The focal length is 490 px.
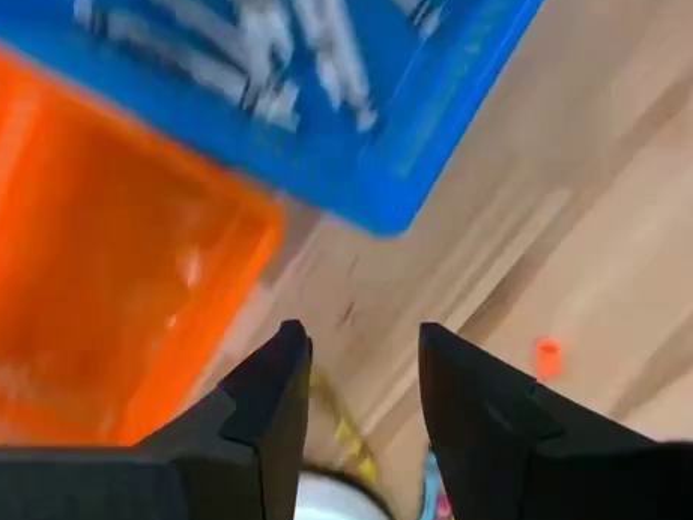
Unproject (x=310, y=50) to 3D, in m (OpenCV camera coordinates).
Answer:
(-0.014, -0.081, 0.188)

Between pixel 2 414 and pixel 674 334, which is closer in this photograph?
pixel 2 414

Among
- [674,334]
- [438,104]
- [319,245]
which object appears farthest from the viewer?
[674,334]

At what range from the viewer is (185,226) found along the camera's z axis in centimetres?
21.0

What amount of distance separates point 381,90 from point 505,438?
0.527 feet

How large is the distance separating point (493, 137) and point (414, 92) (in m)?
0.043

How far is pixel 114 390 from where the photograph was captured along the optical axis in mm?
229

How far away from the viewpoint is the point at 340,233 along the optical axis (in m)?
0.219

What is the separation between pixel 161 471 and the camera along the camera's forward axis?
3.4cm

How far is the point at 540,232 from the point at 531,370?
7.4cm

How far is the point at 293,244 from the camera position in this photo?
0.219m

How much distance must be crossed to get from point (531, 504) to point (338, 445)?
0.207m

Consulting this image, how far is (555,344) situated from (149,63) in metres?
0.225

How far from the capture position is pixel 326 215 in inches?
8.51

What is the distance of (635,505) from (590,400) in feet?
0.809

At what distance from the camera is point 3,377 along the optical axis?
0.214 metres

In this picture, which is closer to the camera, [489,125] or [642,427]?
[489,125]

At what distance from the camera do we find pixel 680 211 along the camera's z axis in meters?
0.232

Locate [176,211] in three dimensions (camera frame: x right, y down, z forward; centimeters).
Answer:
(-7.3, -2.1, 20.7)

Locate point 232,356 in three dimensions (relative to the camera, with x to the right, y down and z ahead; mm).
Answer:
(-56, 47, 234)

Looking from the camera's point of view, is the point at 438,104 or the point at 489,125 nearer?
the point at 438,104

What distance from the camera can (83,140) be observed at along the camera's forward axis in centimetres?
19.2

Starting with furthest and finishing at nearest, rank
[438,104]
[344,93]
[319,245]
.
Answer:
[319,245], [344,93], [438,104]
